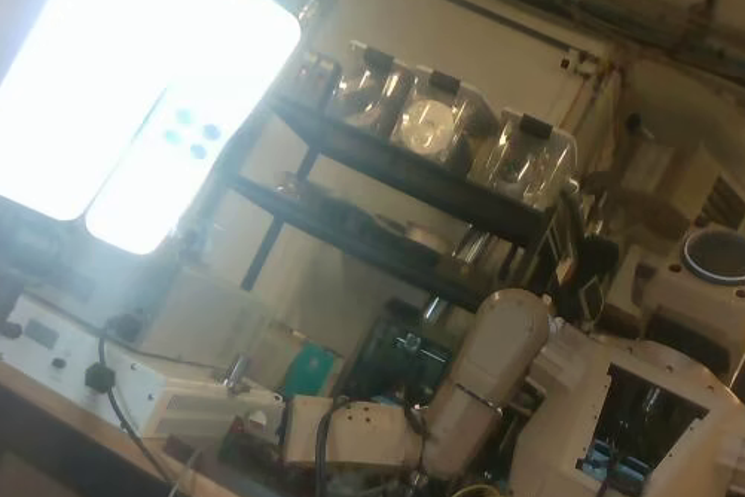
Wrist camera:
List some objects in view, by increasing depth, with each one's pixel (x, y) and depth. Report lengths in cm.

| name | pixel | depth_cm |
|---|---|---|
| white electronic device | [360, 433] | 115.6 |
| clear plastic container | [445, 119] | 301.5 |
| black metal shelf | [445, 277] | 307.0 |
| clear plastic container | [531, 159] | 308.8 |
| clear plastic container | [372, 90] | 309.5 |
| black metal shelf | [399, 168] | 311.6 |

